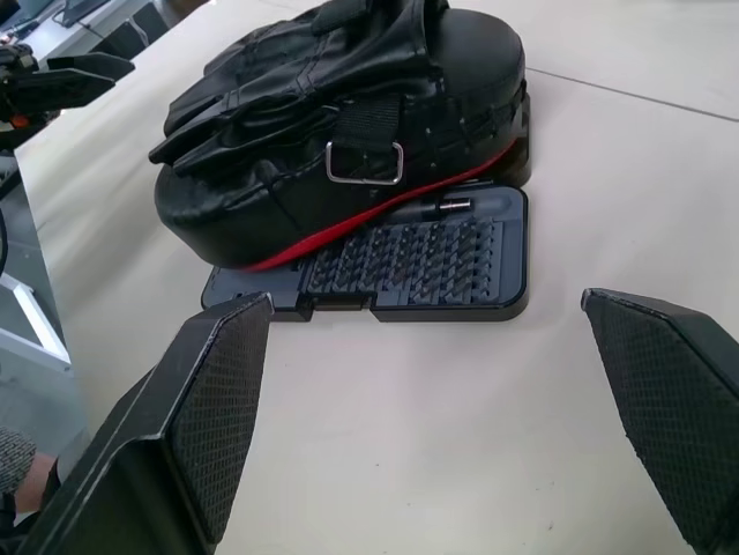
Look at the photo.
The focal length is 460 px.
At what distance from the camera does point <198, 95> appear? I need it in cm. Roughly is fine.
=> I'd say 30 cm.
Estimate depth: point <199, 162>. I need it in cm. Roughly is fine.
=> Around 24 cm.
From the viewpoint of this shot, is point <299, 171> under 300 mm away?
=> yes
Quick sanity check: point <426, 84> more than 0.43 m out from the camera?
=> no
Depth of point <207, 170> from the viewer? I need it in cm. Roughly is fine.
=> Estimated at 25 cm.
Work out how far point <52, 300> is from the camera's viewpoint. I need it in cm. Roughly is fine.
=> Roughly 39 cm from the viewpoint.
